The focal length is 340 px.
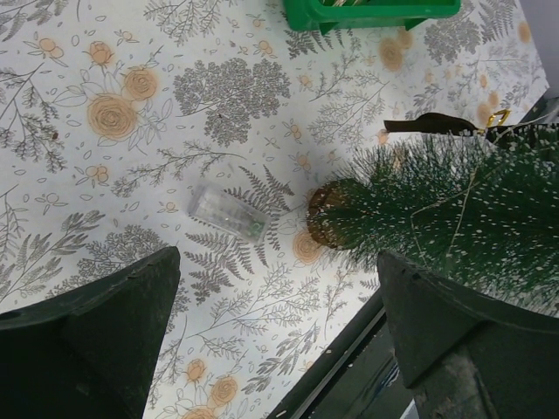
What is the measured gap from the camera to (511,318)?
74 mm

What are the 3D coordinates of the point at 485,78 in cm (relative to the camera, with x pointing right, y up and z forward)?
(34.5, 22.8, 56.9)

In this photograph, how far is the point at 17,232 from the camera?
265 mm

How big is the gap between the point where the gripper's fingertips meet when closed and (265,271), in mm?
222

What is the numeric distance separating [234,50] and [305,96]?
0.308 ft

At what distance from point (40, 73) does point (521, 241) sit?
351 millimetres

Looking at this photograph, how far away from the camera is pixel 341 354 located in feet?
1.371

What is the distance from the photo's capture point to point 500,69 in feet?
1.938

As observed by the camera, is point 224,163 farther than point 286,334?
No

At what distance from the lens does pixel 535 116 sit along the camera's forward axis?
0.670m

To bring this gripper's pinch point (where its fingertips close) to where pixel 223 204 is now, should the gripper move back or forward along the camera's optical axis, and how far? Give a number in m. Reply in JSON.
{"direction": "forward", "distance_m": 0.180}

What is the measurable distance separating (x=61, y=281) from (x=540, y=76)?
0.846 metres

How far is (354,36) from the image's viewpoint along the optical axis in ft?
1.421

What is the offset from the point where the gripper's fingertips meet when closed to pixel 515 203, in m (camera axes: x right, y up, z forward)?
(0.109, 0.023, 0.004)

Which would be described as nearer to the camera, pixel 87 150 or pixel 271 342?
pixel 87 150

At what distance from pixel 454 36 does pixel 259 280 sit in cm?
48.9

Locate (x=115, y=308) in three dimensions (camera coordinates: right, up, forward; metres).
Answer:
(-0.045, -0.026, 0.092)

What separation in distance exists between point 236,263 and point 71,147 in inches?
7.16

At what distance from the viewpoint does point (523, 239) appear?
151mm

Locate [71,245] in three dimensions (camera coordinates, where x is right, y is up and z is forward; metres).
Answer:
(-0.175, -0.028, 0.282)

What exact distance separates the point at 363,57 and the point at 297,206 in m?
0.221

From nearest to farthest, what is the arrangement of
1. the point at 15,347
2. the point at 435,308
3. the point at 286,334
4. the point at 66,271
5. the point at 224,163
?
the point at 15,347, the point at 435,308, the point at 66,271, the point at 224,163, the point at 286,334

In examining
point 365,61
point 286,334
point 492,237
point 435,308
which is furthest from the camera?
point 365,61

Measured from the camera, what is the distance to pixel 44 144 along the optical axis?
0.275 metres

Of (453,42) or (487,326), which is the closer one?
(487,326)

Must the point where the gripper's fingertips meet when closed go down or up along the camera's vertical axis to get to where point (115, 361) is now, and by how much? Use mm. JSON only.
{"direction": "down", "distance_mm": 22}

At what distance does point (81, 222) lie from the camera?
28.6cm
